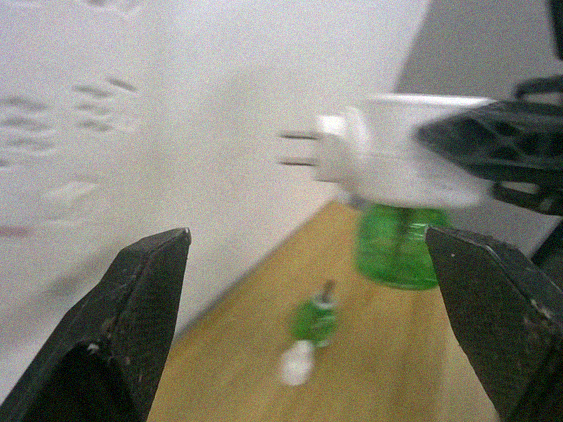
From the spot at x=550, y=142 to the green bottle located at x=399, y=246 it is 3 inches.
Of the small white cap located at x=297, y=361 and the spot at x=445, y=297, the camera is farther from the small white cap located at x=297, y=361.
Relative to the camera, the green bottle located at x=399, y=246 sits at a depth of 6 inches.
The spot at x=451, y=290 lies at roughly 3 inches from the camera.
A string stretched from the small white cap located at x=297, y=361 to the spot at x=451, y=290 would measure 10 inches.
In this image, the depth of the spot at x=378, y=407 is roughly 12 inches.
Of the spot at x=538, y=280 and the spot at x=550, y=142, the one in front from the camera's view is the spot at x=538, y=280.
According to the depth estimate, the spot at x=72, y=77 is 4 inches from the camera.
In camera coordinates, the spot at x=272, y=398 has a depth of 11 inches.
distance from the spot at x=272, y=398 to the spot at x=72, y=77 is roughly 11 inches
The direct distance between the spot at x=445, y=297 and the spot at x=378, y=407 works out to 10 inches.
